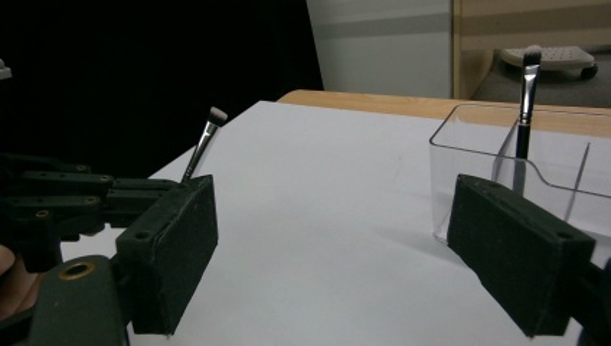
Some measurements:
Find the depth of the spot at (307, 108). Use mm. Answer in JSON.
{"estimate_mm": 565}
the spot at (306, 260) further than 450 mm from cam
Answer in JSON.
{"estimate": false}
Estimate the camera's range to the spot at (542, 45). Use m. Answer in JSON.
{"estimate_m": 1.171}
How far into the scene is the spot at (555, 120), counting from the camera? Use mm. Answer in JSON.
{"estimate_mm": 213}
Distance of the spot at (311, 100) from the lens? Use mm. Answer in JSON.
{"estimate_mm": 639}
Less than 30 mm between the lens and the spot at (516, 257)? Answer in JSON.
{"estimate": false}
